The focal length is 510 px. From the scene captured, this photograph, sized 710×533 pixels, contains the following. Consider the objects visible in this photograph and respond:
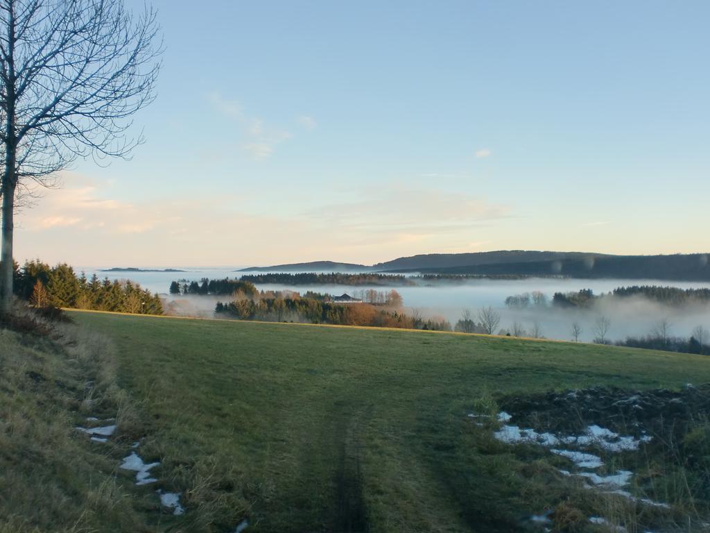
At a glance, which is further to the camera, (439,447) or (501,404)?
(501,404)

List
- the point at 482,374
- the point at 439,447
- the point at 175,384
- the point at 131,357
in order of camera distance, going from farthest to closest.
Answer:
the point at 482,374 > the point at 131,357 > the point at 175,384 > the point at 439,447

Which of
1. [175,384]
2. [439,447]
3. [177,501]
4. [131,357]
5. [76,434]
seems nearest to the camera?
[177,501]

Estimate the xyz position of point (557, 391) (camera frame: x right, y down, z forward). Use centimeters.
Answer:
(503, 311, 1277)

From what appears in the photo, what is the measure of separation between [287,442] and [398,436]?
2188 mm

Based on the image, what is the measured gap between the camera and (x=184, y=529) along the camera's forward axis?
5699mm

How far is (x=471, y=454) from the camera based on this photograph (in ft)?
29.2

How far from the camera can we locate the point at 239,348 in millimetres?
19797

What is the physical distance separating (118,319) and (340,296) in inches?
1879

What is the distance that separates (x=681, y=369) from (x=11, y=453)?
21685 millimetres

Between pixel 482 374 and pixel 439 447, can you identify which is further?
pixel 482 374

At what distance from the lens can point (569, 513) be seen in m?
6.20

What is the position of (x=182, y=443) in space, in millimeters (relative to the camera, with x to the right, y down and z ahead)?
(-2733, 2799, 8148)

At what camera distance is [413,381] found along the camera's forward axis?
15945 mm

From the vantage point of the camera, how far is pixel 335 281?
70000mm

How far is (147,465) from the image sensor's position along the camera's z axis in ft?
23.9

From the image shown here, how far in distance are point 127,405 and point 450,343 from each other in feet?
62.2

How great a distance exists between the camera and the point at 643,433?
9023mm

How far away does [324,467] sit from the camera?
8016mm

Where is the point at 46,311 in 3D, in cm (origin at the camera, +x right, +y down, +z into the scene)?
(-1044, 151, 1736)

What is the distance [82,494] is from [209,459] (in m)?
2.04

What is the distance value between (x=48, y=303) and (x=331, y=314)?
48.8 m

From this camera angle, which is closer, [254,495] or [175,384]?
[254,495]
